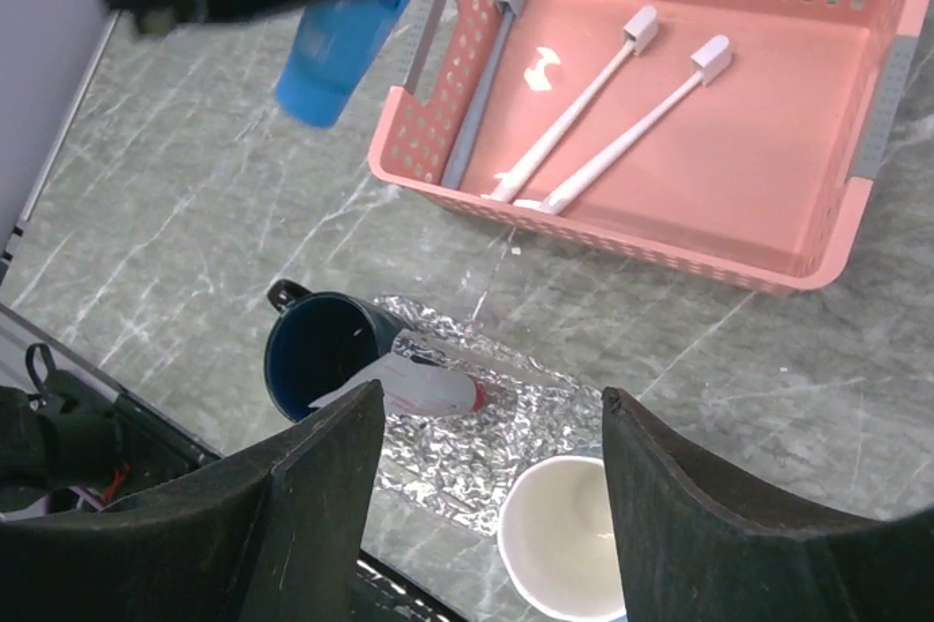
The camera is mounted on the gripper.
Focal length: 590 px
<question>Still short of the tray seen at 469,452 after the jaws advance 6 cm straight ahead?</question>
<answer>yes</answer>
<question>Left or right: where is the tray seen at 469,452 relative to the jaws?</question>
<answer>left</answer>
